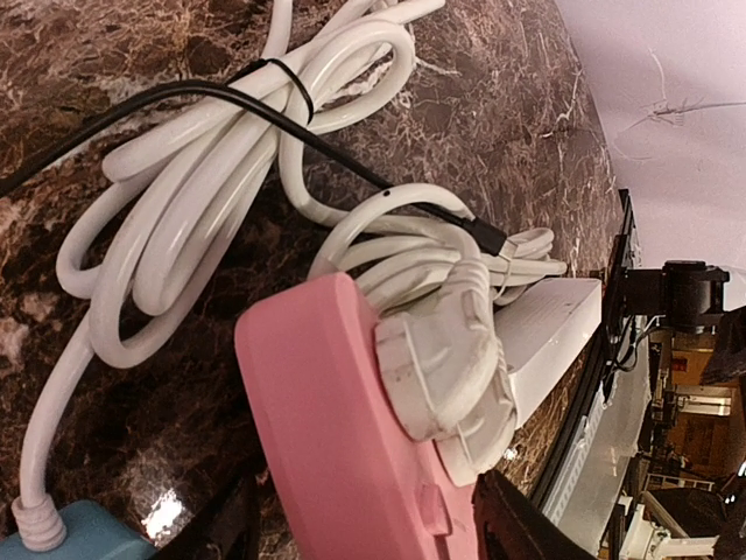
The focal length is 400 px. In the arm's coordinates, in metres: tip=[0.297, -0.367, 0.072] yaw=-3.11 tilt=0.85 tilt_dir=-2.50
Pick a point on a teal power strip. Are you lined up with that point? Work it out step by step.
Teal power strip: pixel (97, 537)
Spot straight below the gripper: (372, 494)
Error right in the picture ≈ -0.067 m
Error up in the picture ≈ -0.015 m
Picture right, in the arm's axes = (cos(yaw), sin(yaw)) = (cos(-3.11), sin(-3.11)) = (-1.000, -0.032)
Picture up, in the arm's axes = (-sin(yaw), cos(yaw)) = (0.032, -1.000)
Move = error right · picture right + error up · picture up = -0.067 · (-1.000, -0.032) + (-0.015) · (0.032, -1.000) = (0.067, 0.017) m
New position = tip + move = (0.297, -0.367) + (0.067, 0.017) = (0.364, -0.350) m
Length of the move = √(0.067² + 0.017²) = 0.069 m
Lined up (within 0.02 m)? 0.069 ≥ 0.02, so no
